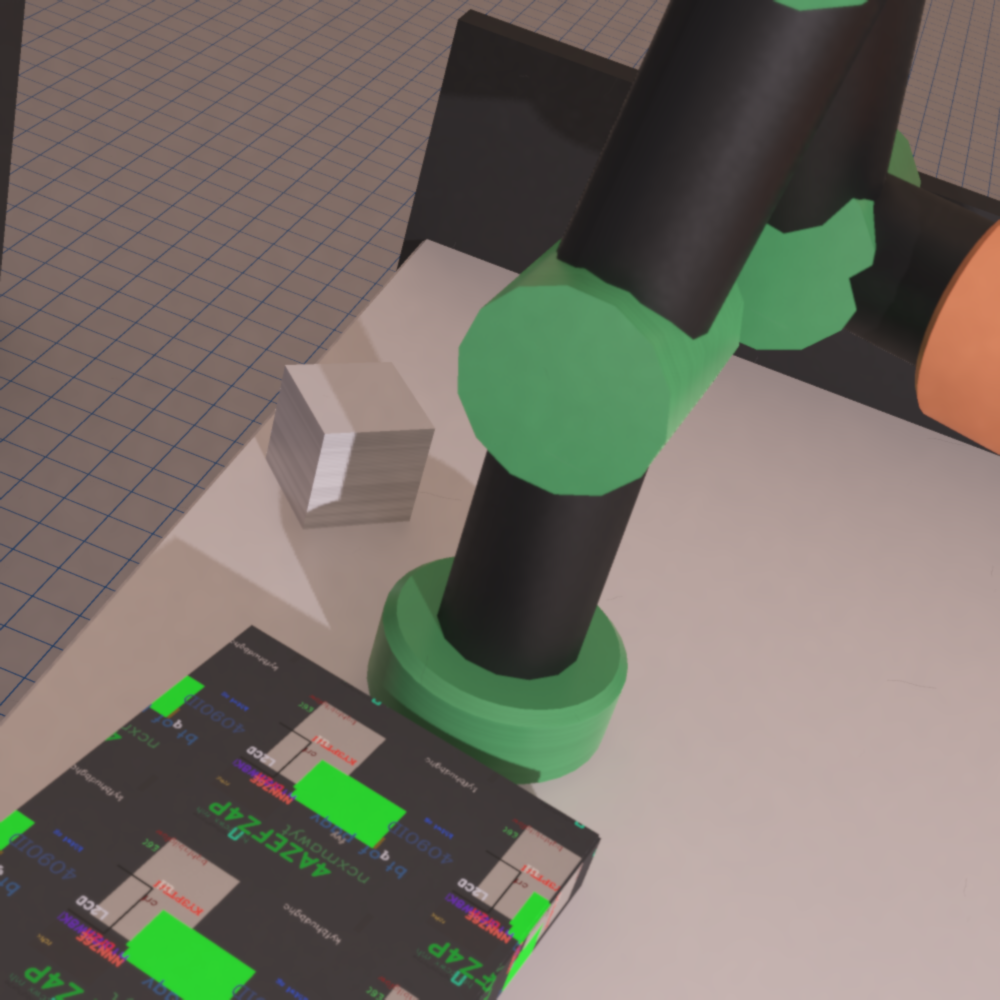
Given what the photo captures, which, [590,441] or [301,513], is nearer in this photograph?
[590,441]

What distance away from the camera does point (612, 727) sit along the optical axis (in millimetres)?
600

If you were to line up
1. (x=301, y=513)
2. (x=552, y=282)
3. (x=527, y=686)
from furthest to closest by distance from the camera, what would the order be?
1. (x=301, y=513)
2. (x=527, y=686)
3. (x=552, y=282)

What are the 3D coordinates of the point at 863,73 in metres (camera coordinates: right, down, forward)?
(0.100, -0.117, 0.456)

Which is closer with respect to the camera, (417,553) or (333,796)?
(333,796)

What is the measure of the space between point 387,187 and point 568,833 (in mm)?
2109

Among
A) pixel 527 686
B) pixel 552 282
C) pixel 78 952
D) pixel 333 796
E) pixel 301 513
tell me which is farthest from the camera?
pixel 301 513

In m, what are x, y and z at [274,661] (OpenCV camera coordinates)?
(-0.074, 0.053, 0.547)

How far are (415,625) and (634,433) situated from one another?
12.6 centimetres

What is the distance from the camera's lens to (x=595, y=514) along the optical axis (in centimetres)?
51.6

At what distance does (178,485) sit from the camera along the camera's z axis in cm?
181.8

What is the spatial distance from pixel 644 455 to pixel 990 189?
9.558 ft

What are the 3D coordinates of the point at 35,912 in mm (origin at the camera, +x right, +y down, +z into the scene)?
(-124, 111, 446)

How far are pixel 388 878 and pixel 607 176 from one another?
211 mm

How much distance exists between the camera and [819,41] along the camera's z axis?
42.1cm

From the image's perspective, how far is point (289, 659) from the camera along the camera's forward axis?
0.550m

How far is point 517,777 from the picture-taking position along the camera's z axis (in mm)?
557

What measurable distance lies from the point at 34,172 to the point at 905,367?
173.9 cm

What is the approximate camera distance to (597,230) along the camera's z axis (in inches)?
18.40

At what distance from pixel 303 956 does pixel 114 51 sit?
2.450 metres

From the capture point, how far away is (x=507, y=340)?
479mm

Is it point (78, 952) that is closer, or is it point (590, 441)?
point (78, 952)

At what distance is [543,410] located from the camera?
48.5cm
